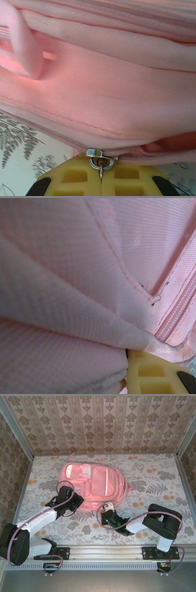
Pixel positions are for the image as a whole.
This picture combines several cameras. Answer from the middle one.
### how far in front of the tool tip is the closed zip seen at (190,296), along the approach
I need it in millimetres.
about 27 millimetres

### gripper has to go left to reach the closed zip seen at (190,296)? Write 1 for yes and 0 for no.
0

